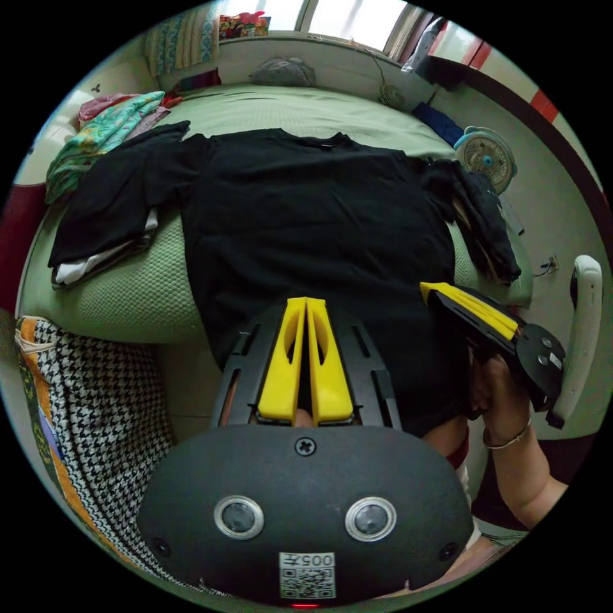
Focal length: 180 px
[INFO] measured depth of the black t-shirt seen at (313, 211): 10.0 inches
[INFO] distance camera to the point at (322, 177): 10.8 inches
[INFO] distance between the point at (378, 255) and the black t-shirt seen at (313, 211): 4.8 inches
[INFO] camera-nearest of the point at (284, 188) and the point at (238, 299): the point at (238, 299)
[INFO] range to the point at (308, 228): 9.7 inches
